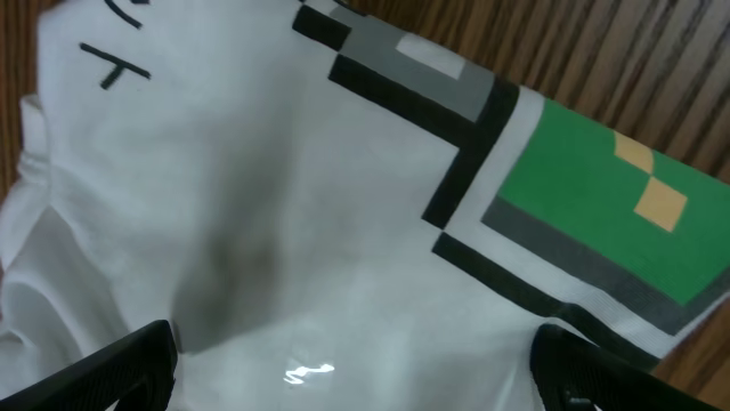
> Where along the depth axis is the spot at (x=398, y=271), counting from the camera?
Roughly 0.092 meters from the viewpoint.
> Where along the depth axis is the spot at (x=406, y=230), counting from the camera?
Roughly 0.089 meters from the viewpoint.
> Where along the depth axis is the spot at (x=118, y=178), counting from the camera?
Roughly 0.096 meters from the viewpoint.
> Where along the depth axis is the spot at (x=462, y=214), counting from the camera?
Roughly 0.087 meters from the viewpoint.
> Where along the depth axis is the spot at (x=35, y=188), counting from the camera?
Roughly 0.105 meters from the viewpoint.
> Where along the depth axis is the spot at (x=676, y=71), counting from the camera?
Roughly 0.090 meters from the viewpoint.
